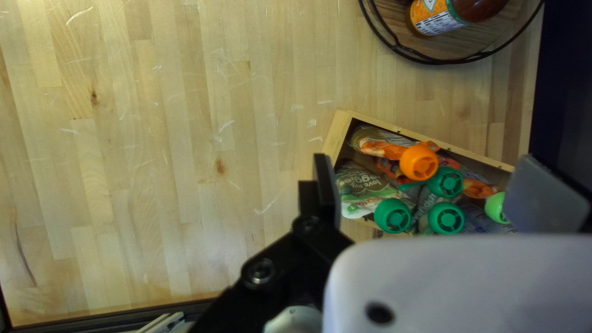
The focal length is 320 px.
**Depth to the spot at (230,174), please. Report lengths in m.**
Close to 0.440 meters.

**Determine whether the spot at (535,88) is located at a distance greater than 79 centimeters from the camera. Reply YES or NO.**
NO

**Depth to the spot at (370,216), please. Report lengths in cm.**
Somewhere near 31.6 centimeters.

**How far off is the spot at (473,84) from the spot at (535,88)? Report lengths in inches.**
About 3.9 inches, straight-line.

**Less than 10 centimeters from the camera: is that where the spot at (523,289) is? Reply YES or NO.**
YES

